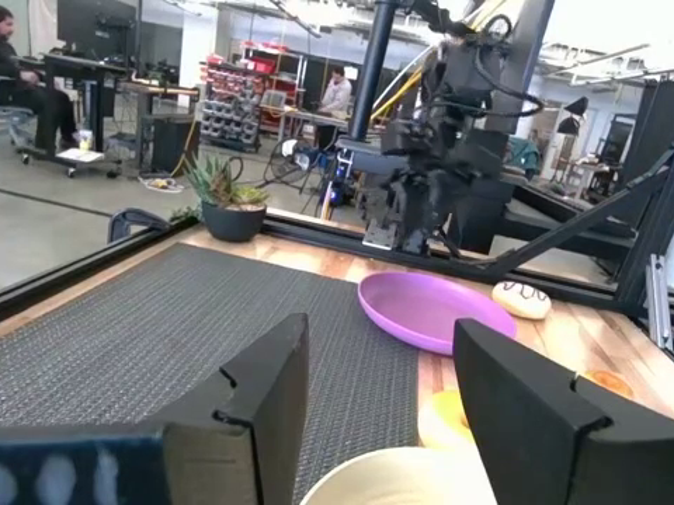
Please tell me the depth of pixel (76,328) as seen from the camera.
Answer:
0.432 m
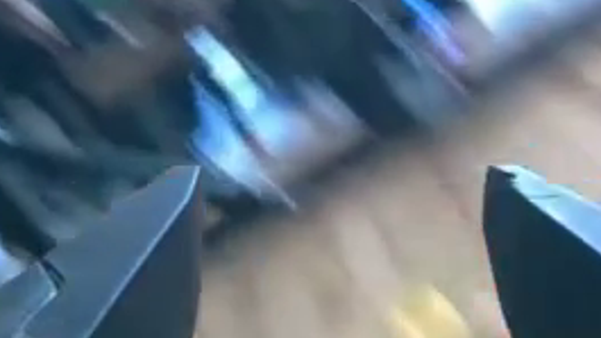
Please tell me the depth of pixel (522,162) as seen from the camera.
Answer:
0.642 m
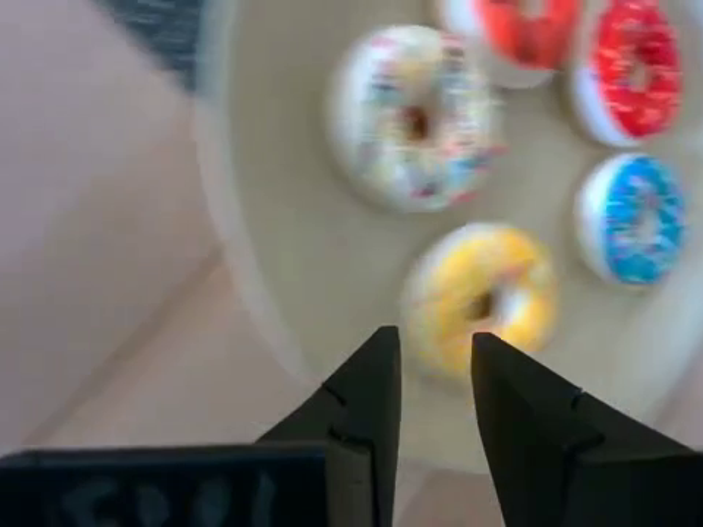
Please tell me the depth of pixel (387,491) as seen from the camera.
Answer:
0.077 m
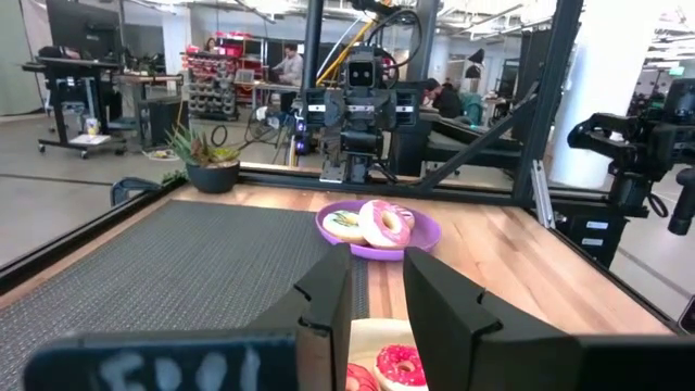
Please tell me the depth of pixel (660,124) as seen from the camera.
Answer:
0.717 m
